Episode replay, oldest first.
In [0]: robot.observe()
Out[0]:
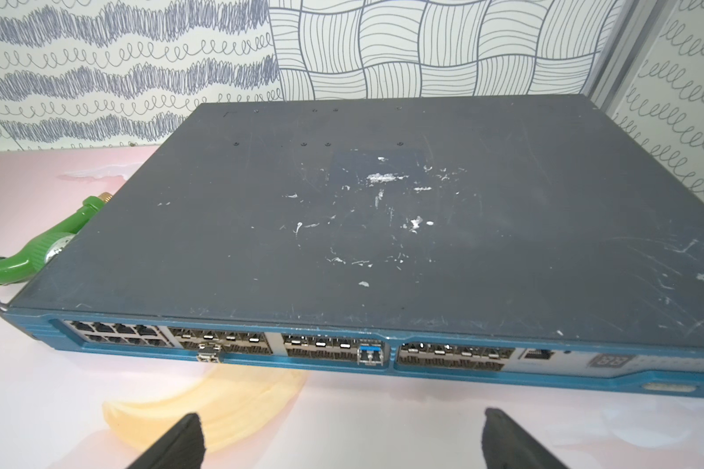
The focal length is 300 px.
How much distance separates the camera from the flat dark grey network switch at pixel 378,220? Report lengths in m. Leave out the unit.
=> 0.214
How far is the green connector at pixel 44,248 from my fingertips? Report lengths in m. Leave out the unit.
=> 0.277
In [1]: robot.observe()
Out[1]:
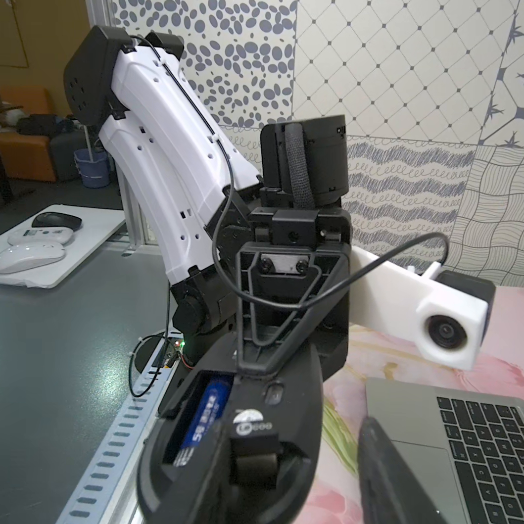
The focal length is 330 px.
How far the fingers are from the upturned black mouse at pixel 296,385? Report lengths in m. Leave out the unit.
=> 0.033
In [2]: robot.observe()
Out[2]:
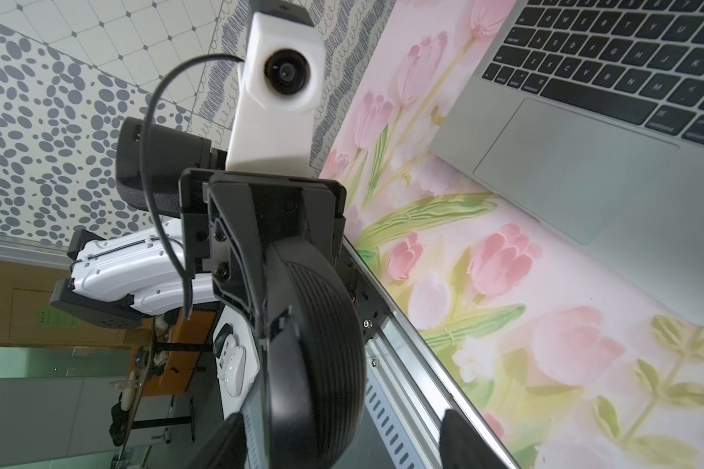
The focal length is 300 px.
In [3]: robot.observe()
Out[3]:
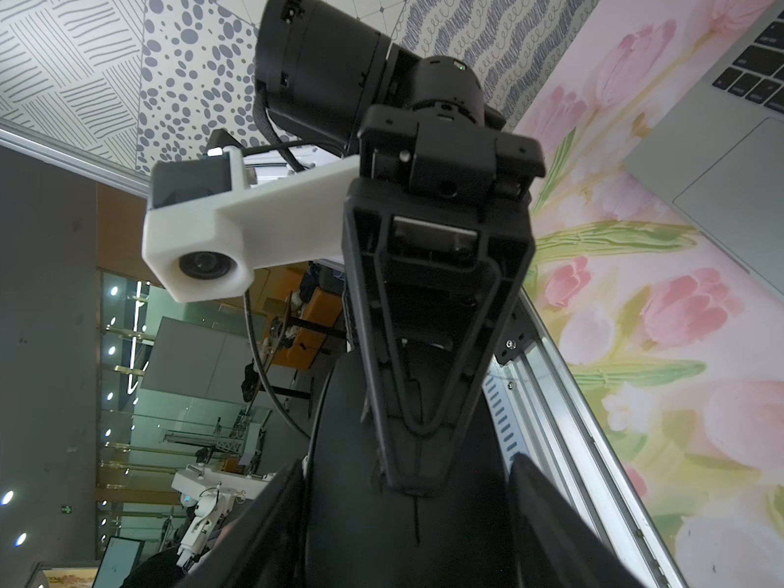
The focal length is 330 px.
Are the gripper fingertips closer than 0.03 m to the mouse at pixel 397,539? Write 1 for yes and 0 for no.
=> 1
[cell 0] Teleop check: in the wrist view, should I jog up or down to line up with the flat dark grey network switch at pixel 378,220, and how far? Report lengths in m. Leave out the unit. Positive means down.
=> -0.016
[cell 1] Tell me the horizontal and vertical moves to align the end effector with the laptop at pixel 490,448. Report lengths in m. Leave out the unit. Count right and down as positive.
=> 0.232, 0.281
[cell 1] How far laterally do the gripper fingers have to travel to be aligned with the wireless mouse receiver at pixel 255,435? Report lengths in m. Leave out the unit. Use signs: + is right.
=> -0.012
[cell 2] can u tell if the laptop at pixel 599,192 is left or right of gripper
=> right
